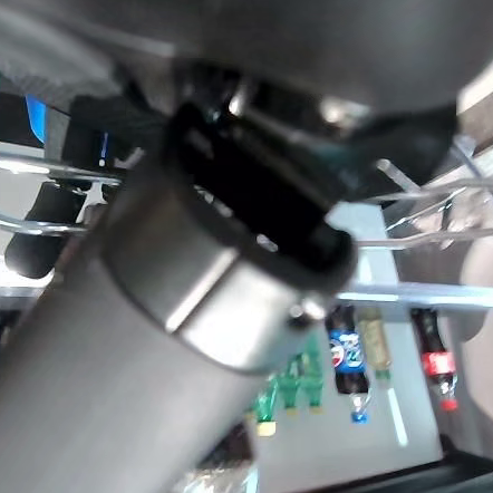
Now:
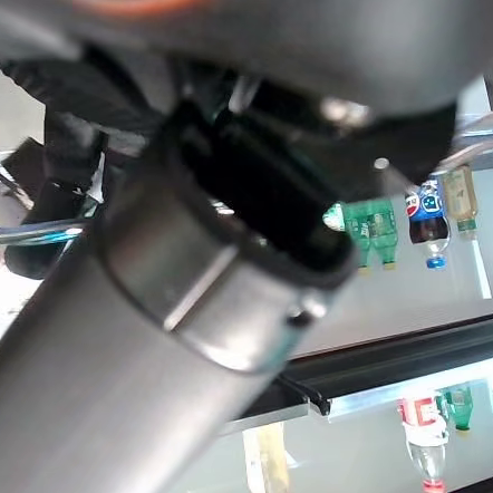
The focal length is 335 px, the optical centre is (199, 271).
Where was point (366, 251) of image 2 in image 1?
[294, 390]
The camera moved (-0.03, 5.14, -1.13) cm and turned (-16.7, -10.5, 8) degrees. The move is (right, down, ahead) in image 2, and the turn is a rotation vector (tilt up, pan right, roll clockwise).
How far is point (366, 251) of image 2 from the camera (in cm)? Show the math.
In image 1: (294, 390)
Lens distortion: small
Corrected for the turn = (294, 390) rotated by (16.7, 10.5, -8) degrees = (367, 274)
Shift in y = 274 - 251 = 23 px
Pixels from centre = 274 - 271 = 3 px
Depth = (focal length × move down - pixels from centre × move ahead) / shift = (335 × 5.14 - 3 × (-1.13)) / 23 = (1721.9 - (-3.39)) / 23 = 1725.29 / 23 = 75.0 cm
